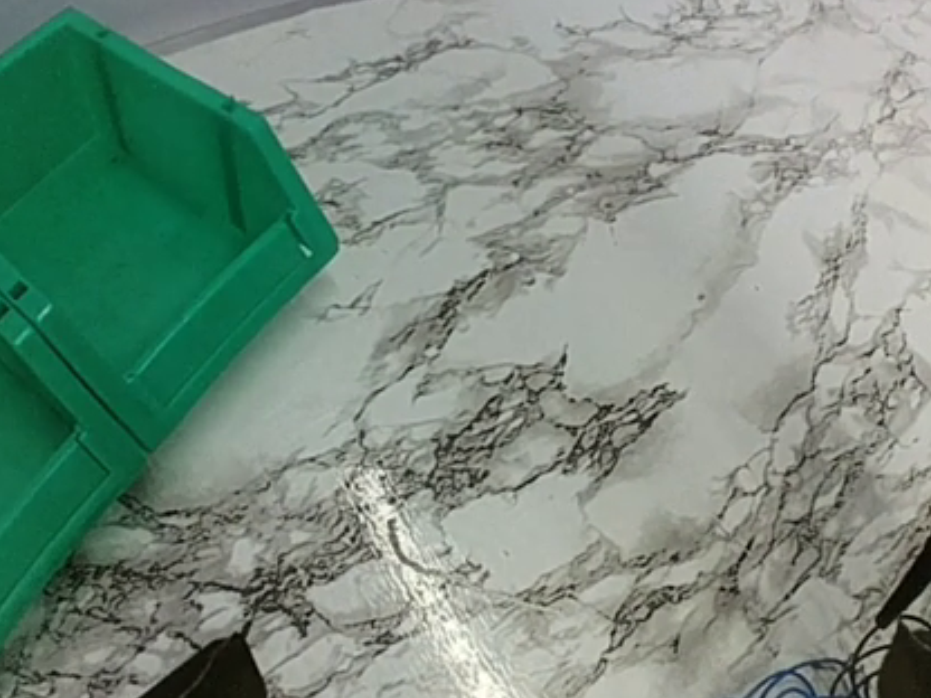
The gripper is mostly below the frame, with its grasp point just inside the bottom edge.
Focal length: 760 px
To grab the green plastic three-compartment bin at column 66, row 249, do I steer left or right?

left

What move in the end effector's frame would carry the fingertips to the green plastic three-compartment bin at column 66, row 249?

24.1 cm left, 2.1 cm down, 22.7 cm forward

